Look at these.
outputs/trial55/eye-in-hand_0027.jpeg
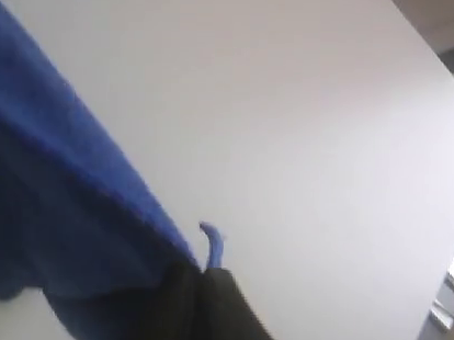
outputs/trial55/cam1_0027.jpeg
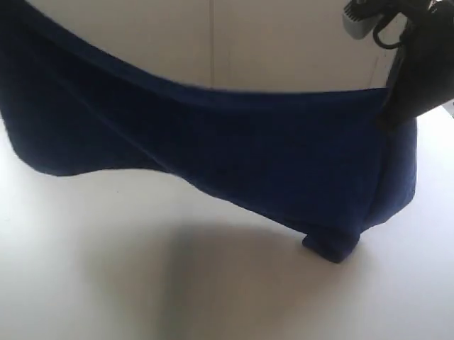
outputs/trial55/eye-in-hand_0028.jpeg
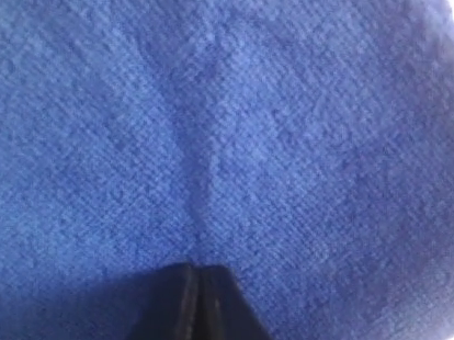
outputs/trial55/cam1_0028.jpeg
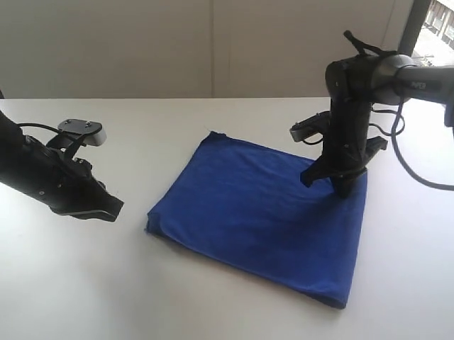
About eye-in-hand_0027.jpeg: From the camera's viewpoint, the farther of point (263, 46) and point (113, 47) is point (263, 46).
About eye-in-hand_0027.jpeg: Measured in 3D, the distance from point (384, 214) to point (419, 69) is 175 mm.
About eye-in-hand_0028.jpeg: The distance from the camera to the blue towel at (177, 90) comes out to 97 mm.
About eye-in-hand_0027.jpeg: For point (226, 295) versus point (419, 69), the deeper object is point (419, 69).
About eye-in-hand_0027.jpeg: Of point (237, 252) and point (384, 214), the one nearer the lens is point (237, 252).
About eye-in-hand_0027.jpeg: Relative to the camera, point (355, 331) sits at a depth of 500 mm.
